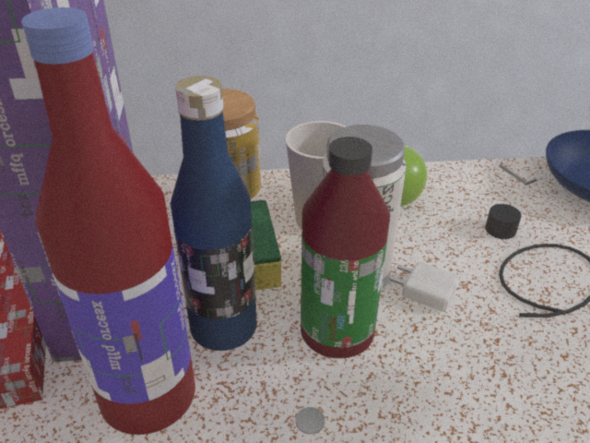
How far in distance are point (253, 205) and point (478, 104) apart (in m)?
0.603

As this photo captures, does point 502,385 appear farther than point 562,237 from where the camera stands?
No

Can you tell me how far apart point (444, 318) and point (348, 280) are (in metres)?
0.141

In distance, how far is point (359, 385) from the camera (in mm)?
482

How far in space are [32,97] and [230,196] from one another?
141 millimetres

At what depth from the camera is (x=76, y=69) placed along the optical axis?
0.960ft

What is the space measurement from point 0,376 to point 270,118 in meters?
0.675

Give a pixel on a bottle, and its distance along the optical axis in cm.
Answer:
(343, 254), 42.9 cm

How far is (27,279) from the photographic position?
438 millimetres

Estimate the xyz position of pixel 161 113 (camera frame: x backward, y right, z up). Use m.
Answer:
(-0.999, -0.224, 0.181)

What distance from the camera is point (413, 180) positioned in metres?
0.627

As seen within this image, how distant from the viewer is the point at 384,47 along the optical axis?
37.87 inches

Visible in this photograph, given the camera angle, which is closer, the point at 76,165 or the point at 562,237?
the point at 76,165

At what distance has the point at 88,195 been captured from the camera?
0.322 m

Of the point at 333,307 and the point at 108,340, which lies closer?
the point at 108,340

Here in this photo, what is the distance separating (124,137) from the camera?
1.839 ft

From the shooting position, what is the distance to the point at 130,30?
0.907m

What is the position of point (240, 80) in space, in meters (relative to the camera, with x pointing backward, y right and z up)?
(-0.975, -0.090, 0.231)
